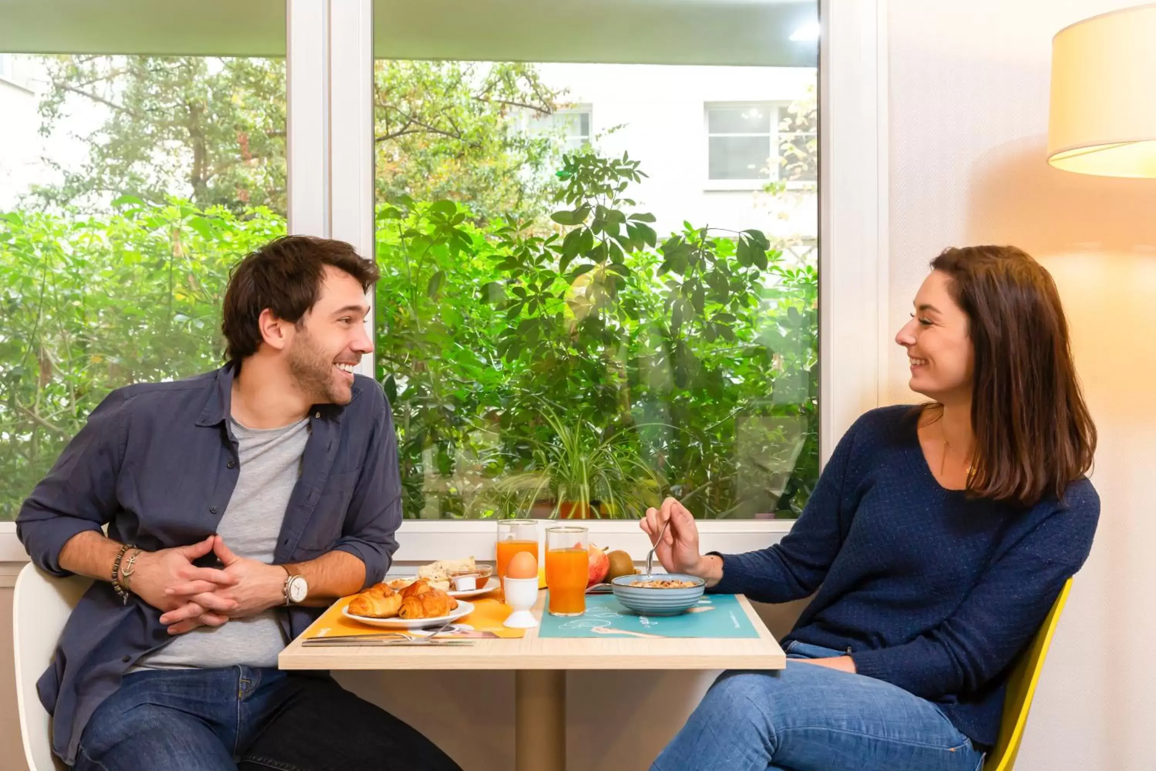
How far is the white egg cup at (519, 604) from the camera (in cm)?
152.1
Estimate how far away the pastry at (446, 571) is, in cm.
179.4
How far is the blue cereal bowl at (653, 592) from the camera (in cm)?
153.8
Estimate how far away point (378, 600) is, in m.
1.474
